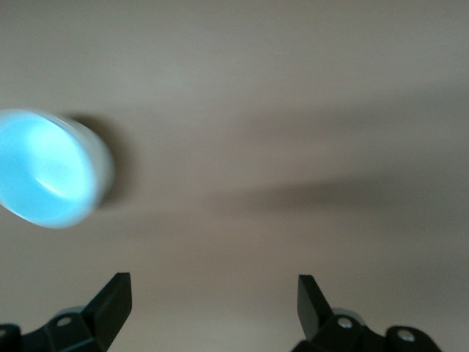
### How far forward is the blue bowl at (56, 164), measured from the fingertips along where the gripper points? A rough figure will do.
17 cm or so.

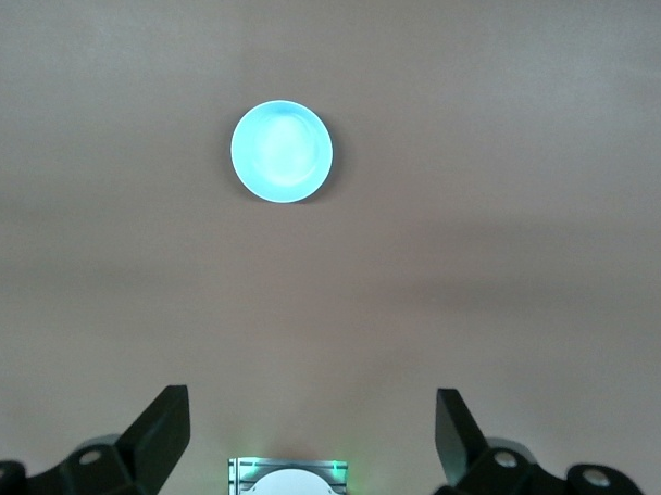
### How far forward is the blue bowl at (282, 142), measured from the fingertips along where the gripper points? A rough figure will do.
39 cm or so.

